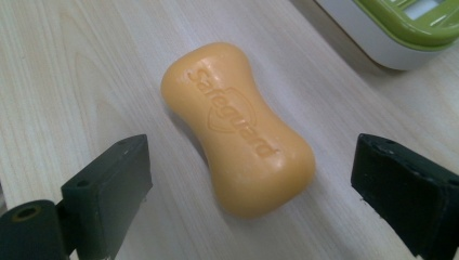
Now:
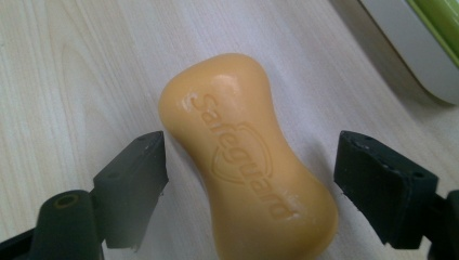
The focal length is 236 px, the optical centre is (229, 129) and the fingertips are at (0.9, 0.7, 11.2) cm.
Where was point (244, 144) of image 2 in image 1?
[232, 103]
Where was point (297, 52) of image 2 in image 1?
[271, 43]
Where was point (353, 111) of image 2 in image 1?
[321, 84]
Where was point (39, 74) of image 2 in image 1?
[56, 77]
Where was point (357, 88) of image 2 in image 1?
[323, 67]
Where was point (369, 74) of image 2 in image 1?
[331, 55]
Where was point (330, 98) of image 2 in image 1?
[302, 76]
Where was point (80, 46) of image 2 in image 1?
[91, 53]
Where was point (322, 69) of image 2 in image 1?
[292, 55]
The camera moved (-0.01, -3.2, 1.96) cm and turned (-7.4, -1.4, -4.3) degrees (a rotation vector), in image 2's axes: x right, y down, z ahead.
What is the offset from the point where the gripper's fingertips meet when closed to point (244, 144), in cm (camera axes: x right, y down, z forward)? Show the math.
Same point in image 1: (232, 103)
Lens distortion: small
Corrected for the turn = (232, 103) rotated by (7.4, 1.4, 4.3) degrees = (241, 72)
Disparity in y = 72 − 144 = -72 px
Pixels from centre = 72 − 129 = -57 px
Depth = (focal length × move down − pixels from centre × move ahead) ÷ disparity = (236 × (-3.2) − (-57) × 1.96) ÷ (-72) = (-755.2 − (-111.72)) ÷ (-72) = -643.48 ÷ (-72) = 8.9 cm
Right of the camera = (x − centre x) × depth ÷ focal length = (244 − 229) × 8.9 ÷ 236 = 0.6 cm
Down from the camera = (y − centre y) × depth ÷ focal length = (144 − 129) × 8.9 ÷ 236 = 0.6 cm
From the fingertips = (right, down, depth) − fingertips = (0.6, 0.6, 8.9) − (0.9, 0.7, 11.2) = (-0.3, -0.1, -2.3) cm
Between the fingers? yes
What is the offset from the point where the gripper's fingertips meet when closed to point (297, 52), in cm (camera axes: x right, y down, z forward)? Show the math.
Same point in image 1: (271, 43)
Lens distortion: small
Corrected for the turn = (271, 43) rotated by (7.4, 1.4, 4.3) degrees = (288, 10)
Disparity in y = 10 − 52 = -42 px
Pixels from centre = 10 − 129 = -119 px
Depth = (focal length × move down − pixels from centre × move ahead) ÷ disparity = (236 × (-3.2) − (-119) × 1.96) ÷ (-42) = (-755.2 − (-233.24)) ÷ (-42) = -521.96 ÷ (-42) = 12.4 cm
Right of the camera = (x − centre x) × depth ÷ focal length = (297 − 229) × 12.4 ÷ 236 = 3.6 cm
Down from the camera = (y − centre y) × depth ÷ focal length = (52 − 129) × 12.4 ÷ 236 = -4.0 cm
From the fingertips = (right, down, depth) − fingertips = (3.6, -4.0, 12.4) − (0.9, 0.7, 11.2) = (2.7, -4.7, 1.2) cm
Between the fingers? no
